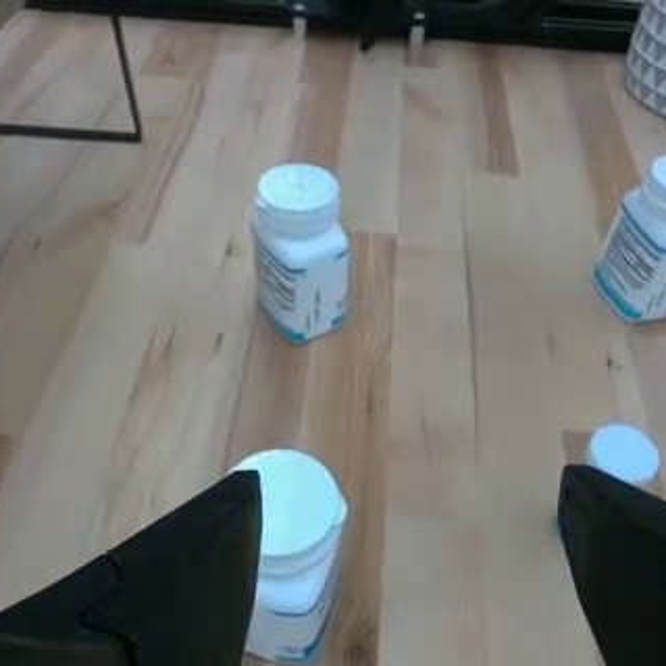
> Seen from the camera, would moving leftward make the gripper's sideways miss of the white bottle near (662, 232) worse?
yes
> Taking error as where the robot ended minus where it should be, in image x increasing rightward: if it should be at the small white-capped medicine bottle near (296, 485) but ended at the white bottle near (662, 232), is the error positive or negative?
positive
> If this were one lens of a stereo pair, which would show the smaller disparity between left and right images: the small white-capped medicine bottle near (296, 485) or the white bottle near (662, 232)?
the white bottle
